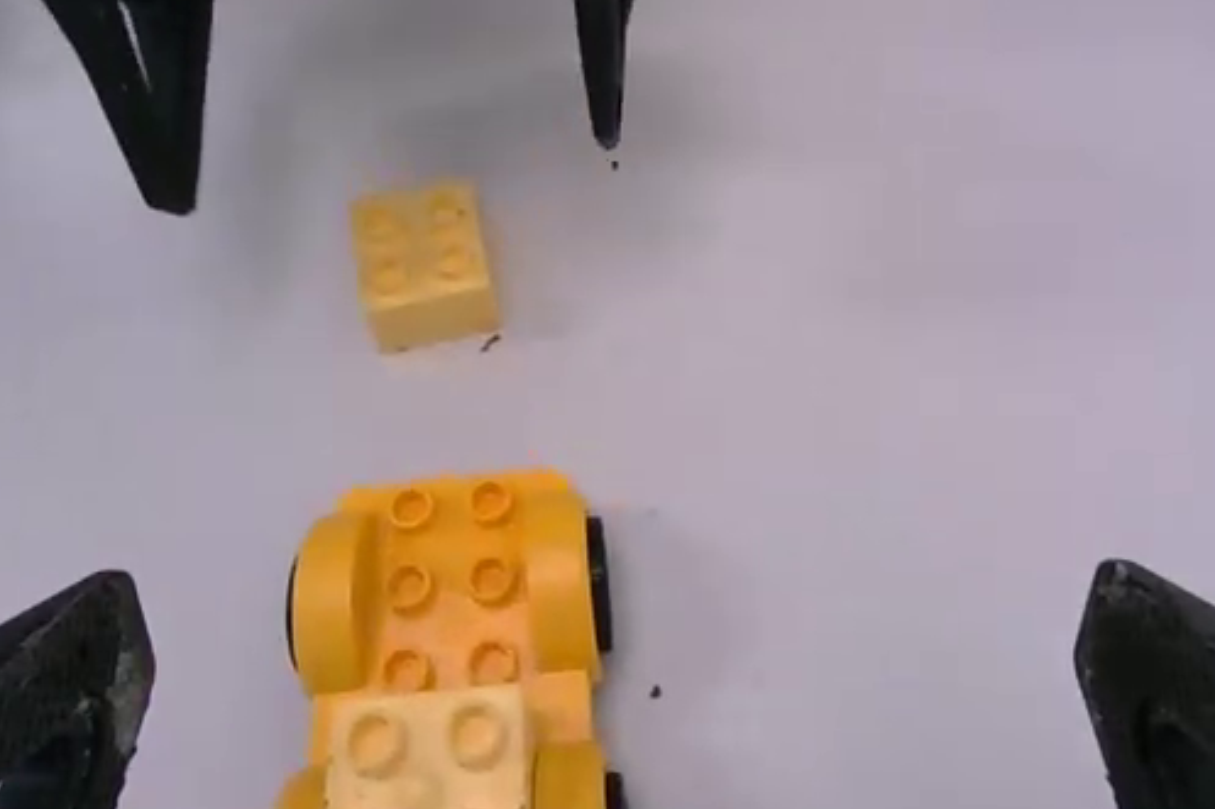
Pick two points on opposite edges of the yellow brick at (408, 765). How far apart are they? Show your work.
True size: about 3.2 cm
Opposite edges: (328, 765), (529, 765)
Apparent size = 529 - 328 = 201 px
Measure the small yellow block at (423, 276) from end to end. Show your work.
True size: about 4.0 cm
Opposite edges: (406, 191), (436, 340)
Apparent size = sqrt((436 - 406)^2 + (340 - 191)^2) = 152 px
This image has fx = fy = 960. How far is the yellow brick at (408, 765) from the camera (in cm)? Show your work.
Depth = focal length * true size / apparent size = 960 * 3.2 / 201 = 15.3 cm
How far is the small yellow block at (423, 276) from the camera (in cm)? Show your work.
Depth = focal length * true size / apparent size = 960 * 4.0 / 152 = 25.3 cm
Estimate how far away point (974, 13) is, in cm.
31.2
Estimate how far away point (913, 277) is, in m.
0.250
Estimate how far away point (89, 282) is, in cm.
26.5
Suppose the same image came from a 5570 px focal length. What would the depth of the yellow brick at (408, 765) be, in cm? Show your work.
Depth = focal length * true size / apparent size = 5570 * 3.2 / 201 = 88.7 cm
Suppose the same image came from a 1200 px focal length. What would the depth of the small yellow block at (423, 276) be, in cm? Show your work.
Depth = focal length * true size / apparent size = 1200 * 4.0 / 152 = 31.6 cm
